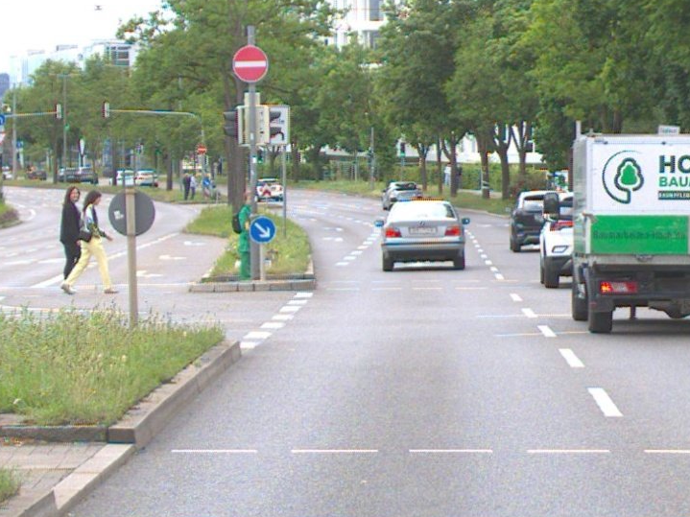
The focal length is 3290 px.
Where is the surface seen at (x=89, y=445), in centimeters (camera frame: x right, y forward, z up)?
(-151, 1952, -110)

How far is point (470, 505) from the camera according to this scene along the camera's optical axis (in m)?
16.4

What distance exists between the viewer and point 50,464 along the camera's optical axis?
59.5ft

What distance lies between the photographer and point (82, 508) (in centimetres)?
1561

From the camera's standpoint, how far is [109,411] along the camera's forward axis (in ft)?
64.6

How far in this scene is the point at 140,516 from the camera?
1577 centimetres

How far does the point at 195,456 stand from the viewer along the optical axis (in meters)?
19.4

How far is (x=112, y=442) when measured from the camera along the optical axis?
1943 cm

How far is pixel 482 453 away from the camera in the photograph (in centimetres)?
1961

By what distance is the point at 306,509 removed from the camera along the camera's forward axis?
53.2 feet
